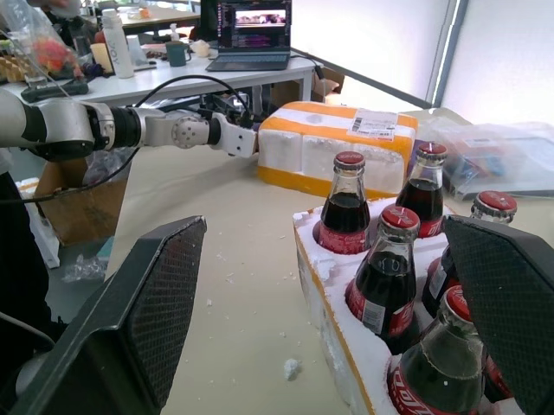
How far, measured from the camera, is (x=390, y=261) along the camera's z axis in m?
0.24

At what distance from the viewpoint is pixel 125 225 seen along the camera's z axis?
536mm

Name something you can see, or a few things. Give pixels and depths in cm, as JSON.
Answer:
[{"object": "bottles", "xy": [381, 260], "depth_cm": 24.6}]

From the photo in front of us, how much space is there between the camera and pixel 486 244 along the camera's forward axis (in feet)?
0.27

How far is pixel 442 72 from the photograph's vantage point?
1051 mm

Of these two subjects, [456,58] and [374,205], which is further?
[456,58]

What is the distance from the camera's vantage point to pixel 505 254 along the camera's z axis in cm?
7.4

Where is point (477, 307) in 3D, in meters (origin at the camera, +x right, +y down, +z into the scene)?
(0.051, 0.025, 0.084)

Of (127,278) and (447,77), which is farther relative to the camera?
(447,77)

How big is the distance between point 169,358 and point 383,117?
586mm

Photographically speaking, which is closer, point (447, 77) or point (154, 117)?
point (154, 117)

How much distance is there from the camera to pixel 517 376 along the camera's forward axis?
2.74 inches

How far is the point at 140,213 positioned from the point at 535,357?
0.56 metres

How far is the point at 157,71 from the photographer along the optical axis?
4.754ft

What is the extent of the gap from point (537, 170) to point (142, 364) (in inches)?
28.82

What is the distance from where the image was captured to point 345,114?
0.60 meters

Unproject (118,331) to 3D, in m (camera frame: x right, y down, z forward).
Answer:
(-0.025, 0.020, 0.056)

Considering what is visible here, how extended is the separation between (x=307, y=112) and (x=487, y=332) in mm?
565
